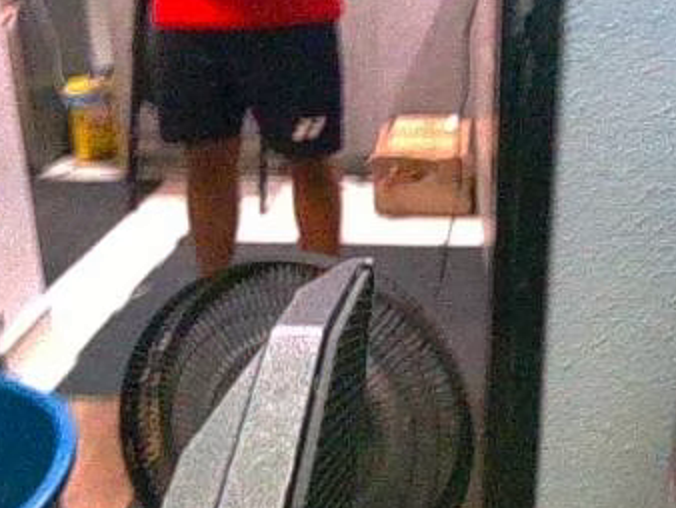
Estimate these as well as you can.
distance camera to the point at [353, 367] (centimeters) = 9.3
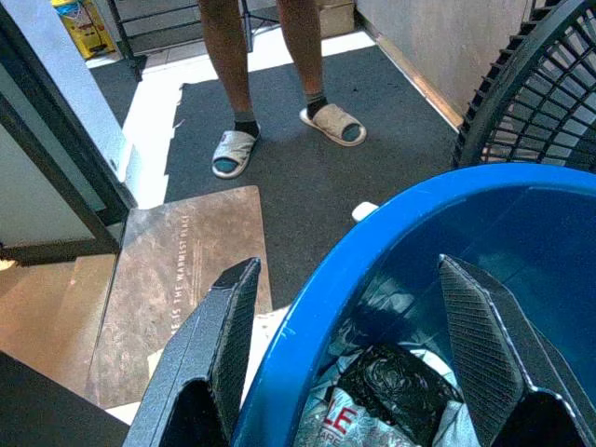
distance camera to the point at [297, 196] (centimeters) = 100.7
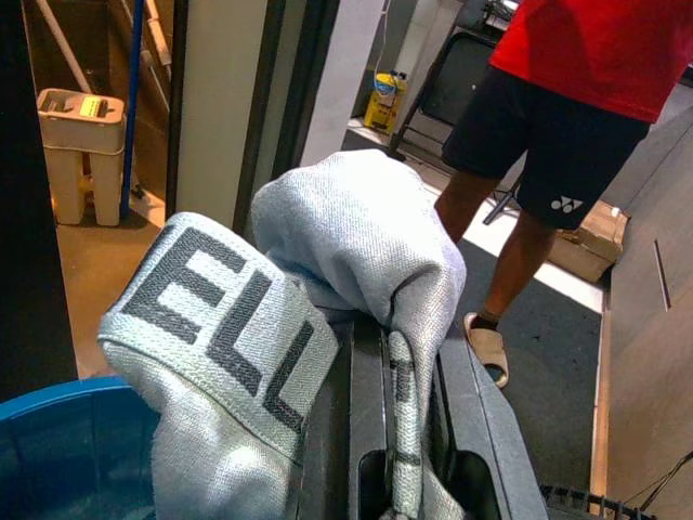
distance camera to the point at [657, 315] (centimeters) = 115.6
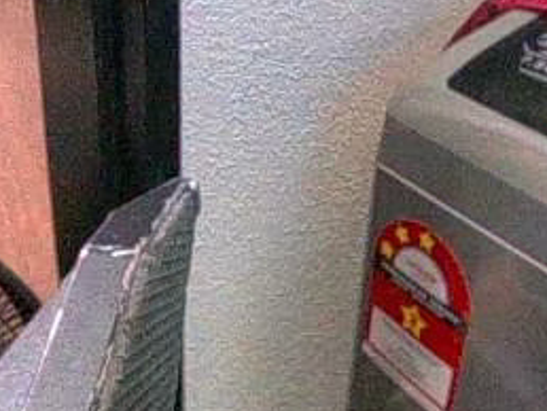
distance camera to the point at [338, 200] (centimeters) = 66.4
